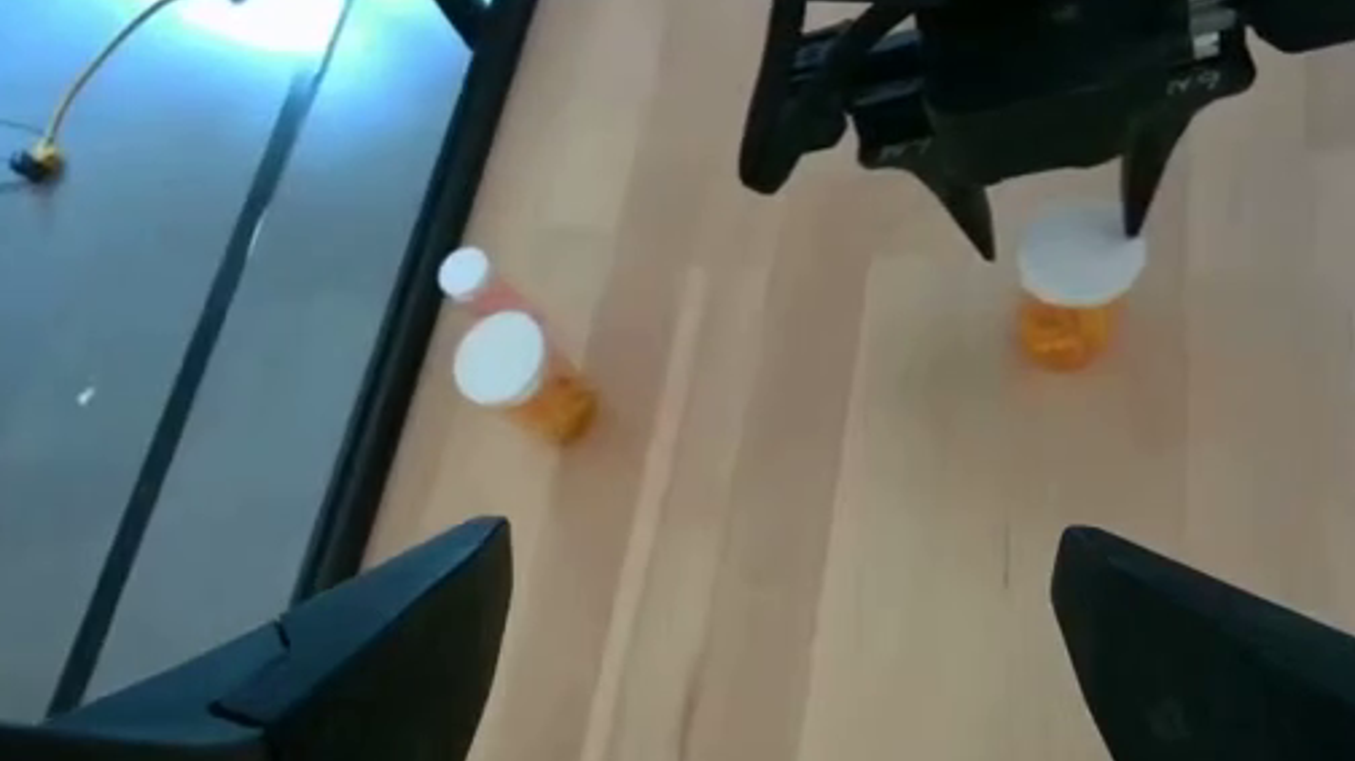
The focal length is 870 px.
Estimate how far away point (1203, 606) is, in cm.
8.1
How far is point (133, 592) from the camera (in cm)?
160.4
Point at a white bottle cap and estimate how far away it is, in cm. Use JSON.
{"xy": [463, 275], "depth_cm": 41.9}
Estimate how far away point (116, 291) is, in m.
1.924
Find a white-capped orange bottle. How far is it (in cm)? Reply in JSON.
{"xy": [1079, 259], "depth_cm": 32.5}
